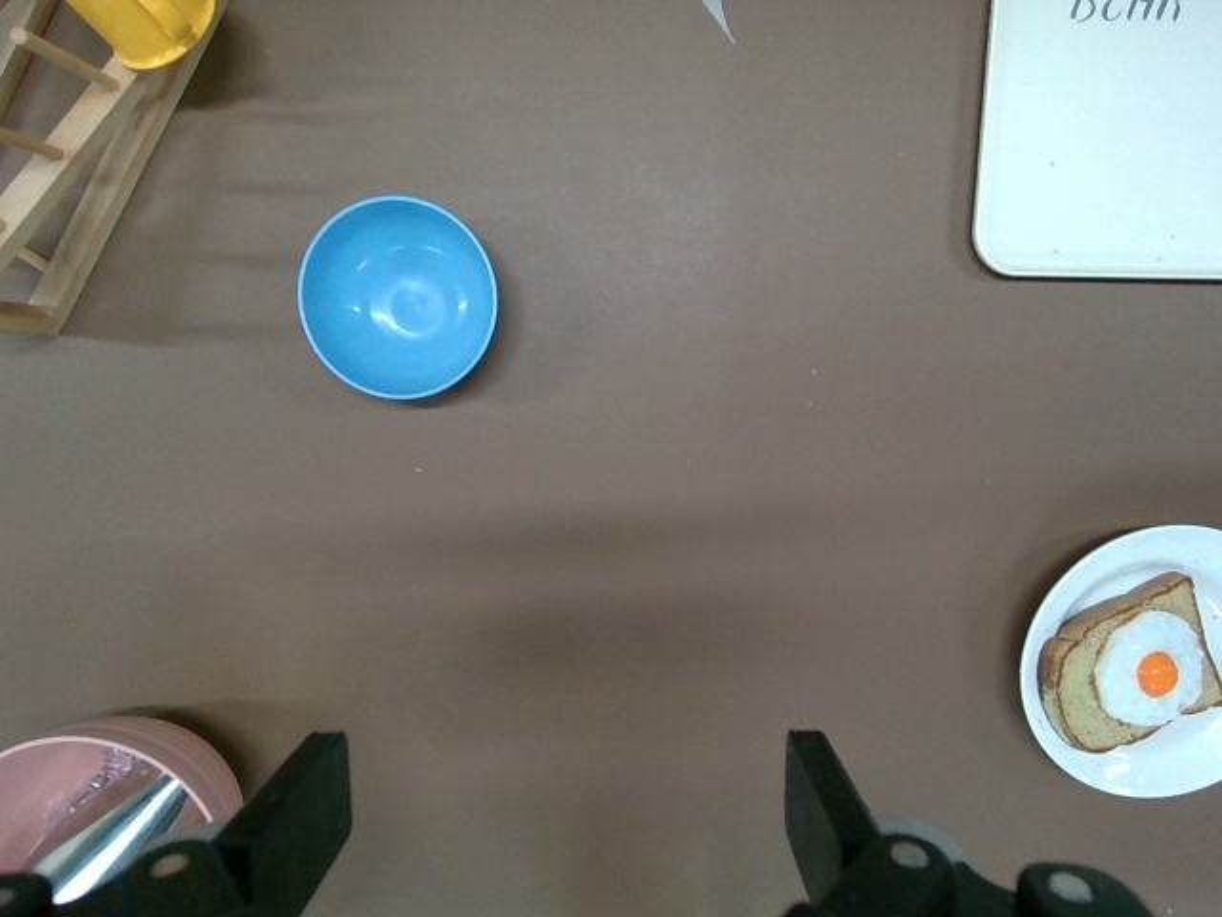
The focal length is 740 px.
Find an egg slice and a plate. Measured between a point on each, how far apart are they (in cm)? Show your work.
Egg slice: pixel (1152, 660), depth ≈ 54.6 cm
Plate: pixel (1173, 763), depth ≈ 58.2 cm
Offset across the image ≈ 10.0 cm
Depth offset = 58.2 - 54.6 = 3.6 cm
Distance = √(offset across the image² + depth offset²) = √(10.0² + 3.6²) = 10.6 cm
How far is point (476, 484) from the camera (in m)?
0.563
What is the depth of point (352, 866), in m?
0.604
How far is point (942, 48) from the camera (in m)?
0.526
